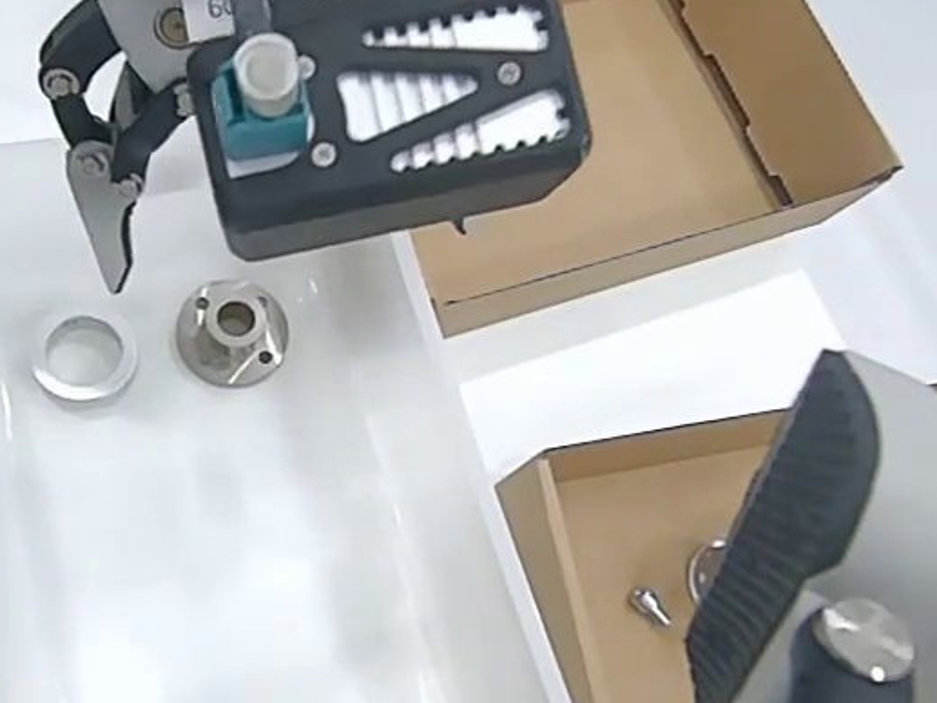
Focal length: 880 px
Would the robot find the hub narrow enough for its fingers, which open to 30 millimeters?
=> No
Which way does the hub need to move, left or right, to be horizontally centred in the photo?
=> Right
